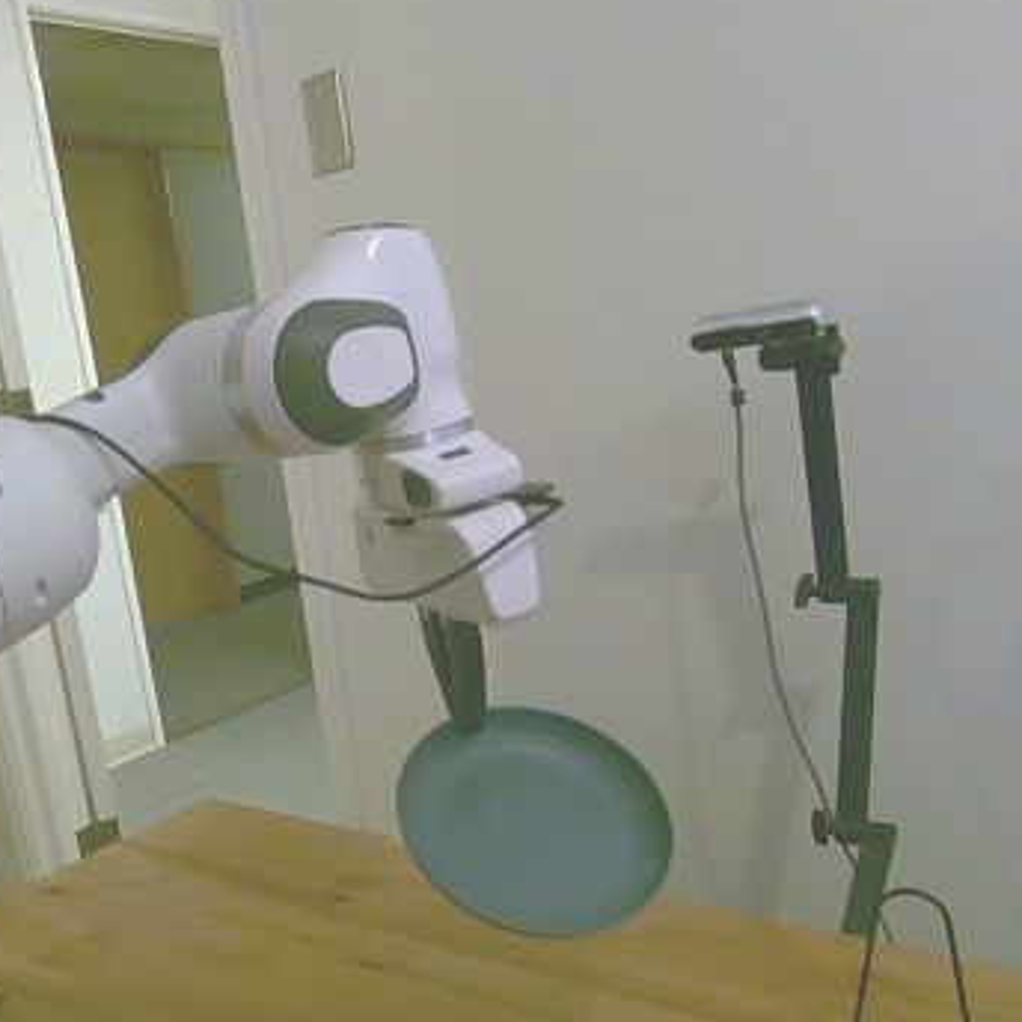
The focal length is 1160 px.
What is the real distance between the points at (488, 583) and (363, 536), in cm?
17.8
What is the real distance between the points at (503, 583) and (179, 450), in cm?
22.4
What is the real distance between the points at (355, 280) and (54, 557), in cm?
27.3
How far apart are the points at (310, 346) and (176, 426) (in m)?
0.123
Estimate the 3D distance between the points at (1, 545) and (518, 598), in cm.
33.0
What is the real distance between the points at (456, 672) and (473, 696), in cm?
2.5
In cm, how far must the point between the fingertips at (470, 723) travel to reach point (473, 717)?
1.2
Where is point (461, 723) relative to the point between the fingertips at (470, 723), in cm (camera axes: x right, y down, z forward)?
-0.7, 0.0, -1.0
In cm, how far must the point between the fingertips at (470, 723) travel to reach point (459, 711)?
1.8
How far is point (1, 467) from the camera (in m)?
0.526
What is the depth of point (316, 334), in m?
0.654
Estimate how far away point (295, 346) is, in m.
0.653
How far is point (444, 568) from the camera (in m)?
0.767
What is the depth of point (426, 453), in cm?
74.3
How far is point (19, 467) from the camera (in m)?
0.530
